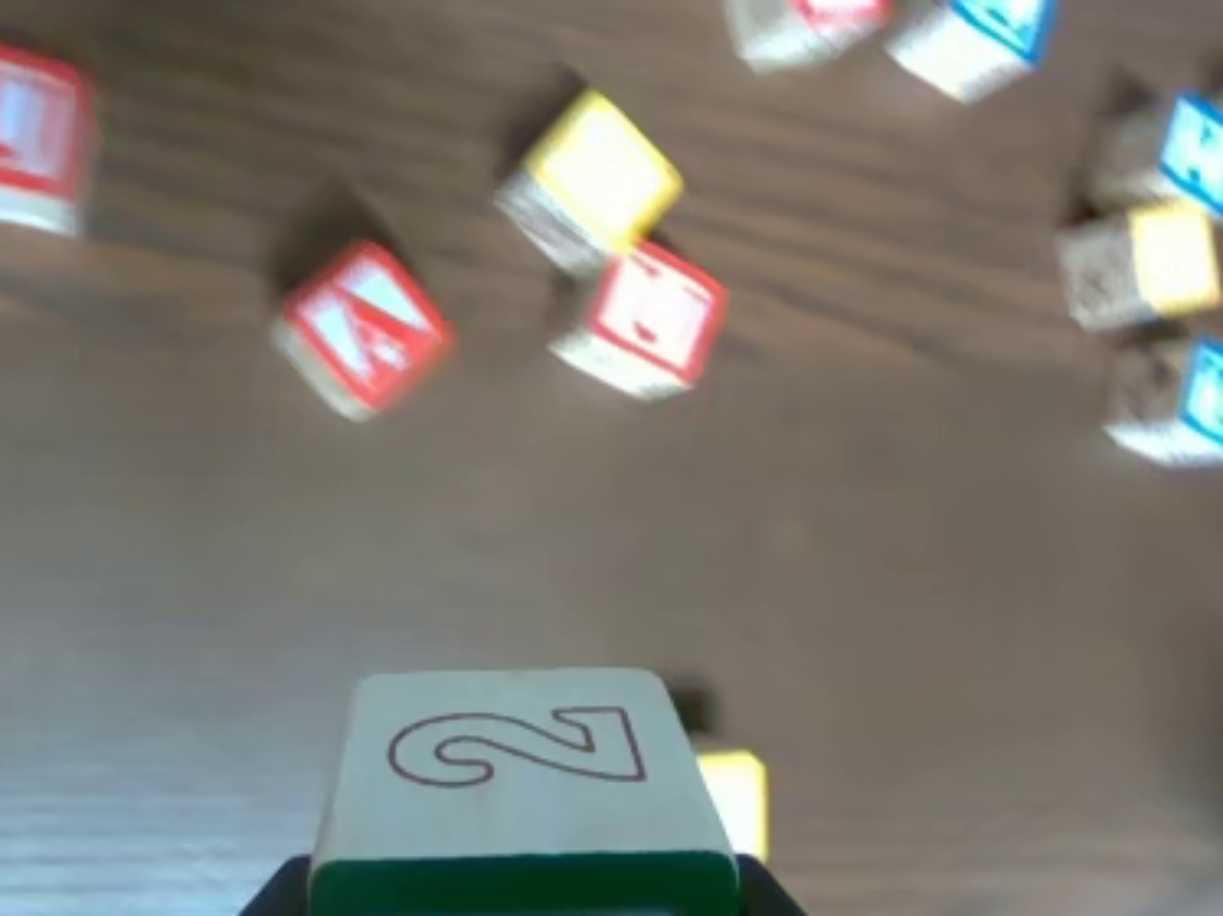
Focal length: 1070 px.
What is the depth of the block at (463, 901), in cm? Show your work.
Real span ~ 3.0 cm
Endpoints: (312, 901), (737, 901)
Span in the image = 737 - 312 = 425 px
Distance = focal length * real span / span in the image = 1070 * 3.0 / 425 = 7.6 cm
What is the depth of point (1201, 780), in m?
0.386
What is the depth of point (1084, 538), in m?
0.367
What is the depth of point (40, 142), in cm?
23.2
